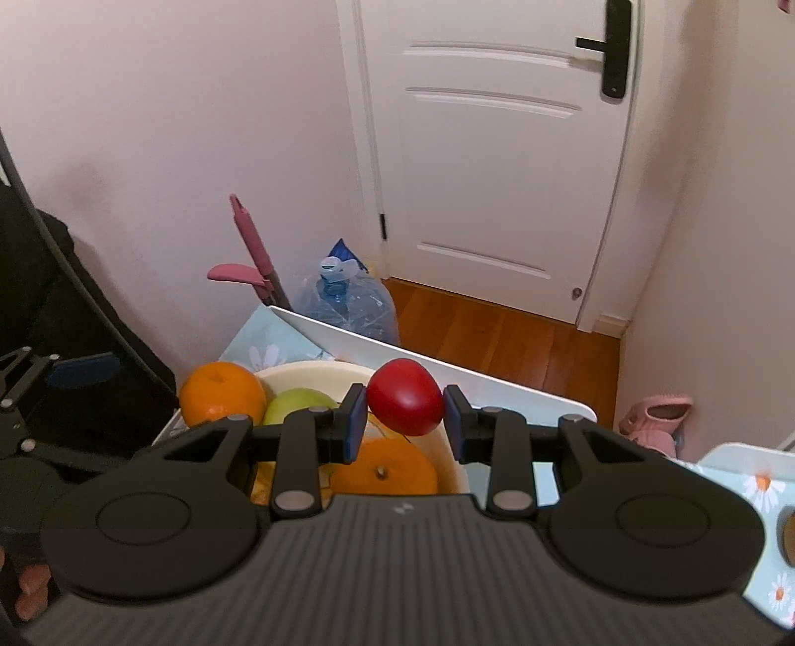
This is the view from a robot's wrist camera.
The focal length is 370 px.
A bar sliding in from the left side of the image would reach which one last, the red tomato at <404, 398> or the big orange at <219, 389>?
the red tomato
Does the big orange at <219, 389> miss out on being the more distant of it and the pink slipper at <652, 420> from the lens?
yes
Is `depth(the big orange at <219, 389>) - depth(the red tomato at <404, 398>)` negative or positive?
positive
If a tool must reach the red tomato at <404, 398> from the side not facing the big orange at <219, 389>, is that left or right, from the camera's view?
right
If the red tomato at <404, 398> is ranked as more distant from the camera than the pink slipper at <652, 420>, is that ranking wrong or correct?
wrong
